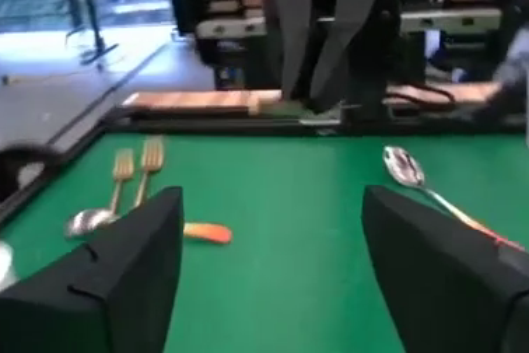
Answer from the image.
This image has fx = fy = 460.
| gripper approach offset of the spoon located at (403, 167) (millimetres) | 336 |
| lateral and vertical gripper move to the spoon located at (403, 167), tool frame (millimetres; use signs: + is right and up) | (+168, -145) |
